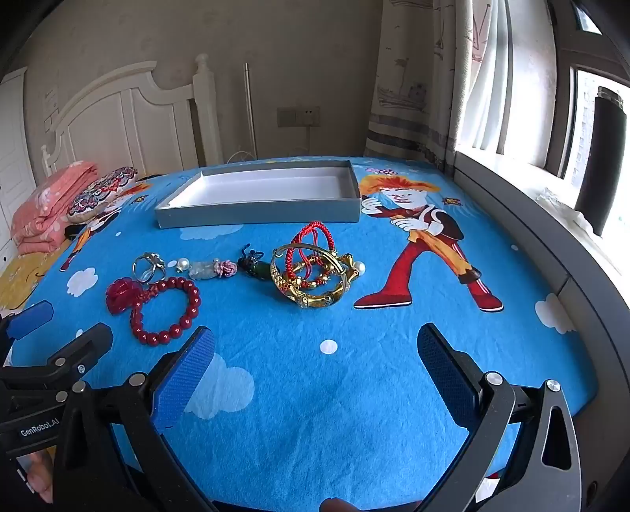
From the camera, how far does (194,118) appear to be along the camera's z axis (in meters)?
0.832

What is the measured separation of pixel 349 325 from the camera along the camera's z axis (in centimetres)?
18.4

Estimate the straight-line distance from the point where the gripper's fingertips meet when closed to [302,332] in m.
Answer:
0.056

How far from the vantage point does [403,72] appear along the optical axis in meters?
0.510

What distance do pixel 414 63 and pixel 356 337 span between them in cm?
73.8

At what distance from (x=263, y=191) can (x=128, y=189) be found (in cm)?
43.1

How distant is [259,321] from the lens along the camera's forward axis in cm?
18.9

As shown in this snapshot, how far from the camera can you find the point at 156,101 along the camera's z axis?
736 mm

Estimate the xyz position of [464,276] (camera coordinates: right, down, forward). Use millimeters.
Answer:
(155, 16, 220)

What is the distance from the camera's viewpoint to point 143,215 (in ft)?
1.181

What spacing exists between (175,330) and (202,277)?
0.067 m

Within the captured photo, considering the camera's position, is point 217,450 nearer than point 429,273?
Yes

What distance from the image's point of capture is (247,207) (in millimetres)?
287

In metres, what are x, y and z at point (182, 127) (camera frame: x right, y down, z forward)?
(-0.594, -0.589, 0.838)

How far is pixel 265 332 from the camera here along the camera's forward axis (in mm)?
181

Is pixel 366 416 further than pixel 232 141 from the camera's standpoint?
No

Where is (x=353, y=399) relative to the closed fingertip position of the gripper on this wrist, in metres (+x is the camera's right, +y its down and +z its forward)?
(0.023, 0.053, 0.008)

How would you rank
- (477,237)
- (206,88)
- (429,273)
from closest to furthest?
(429,273) < (477,237) < (206,88)

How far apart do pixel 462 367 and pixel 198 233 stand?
0.316 m

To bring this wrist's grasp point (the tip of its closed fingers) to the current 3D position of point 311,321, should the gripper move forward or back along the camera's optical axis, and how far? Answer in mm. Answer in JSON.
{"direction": "forward", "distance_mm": 59}

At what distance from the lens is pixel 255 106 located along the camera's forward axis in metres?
0.847

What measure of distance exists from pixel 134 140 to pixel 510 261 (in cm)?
142.0

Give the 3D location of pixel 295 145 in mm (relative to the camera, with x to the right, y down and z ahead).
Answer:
(-90, -490, 958)

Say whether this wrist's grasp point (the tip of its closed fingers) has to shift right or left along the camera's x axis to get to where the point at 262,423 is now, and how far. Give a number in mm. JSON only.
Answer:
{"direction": "left", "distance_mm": 35}

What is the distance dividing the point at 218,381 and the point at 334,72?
3.437 ft

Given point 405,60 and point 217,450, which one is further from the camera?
point 405,60

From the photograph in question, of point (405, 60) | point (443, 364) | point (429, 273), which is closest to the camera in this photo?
point (443, 364)
